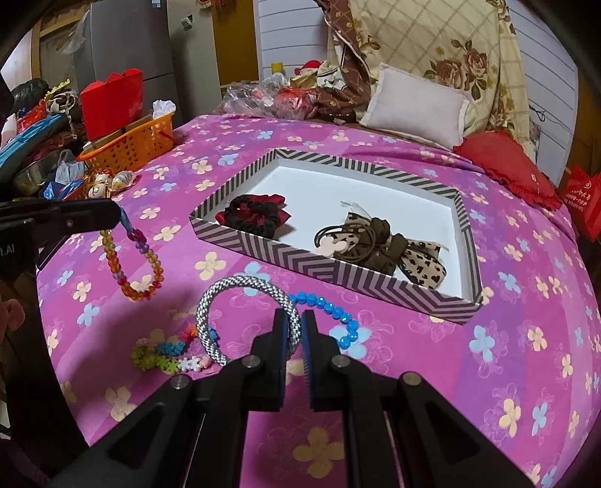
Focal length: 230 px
Estimate how far from the lens the spot at (393, 271) is. I need it in centimetres.
Answer:
21.1 cm.
Would you say the spot at (326, 111) or the spot at (294, 156) is farther from the camera?
Answer:
The spot at (326, 111).
how far is the spot at (189, 186) from the spot at (188, 152) in real life
I need it in centimetres.
Answer:
23.1 cm.
Relative to the camera, is the spot at (477, 349) farther off than the spot at (188, 152)? Yes or no?
Answer:
No.
Nearer to camera: the spot at (189, 186), or the spot at (469, 151)?
Answer:
The spot at (189, 186).
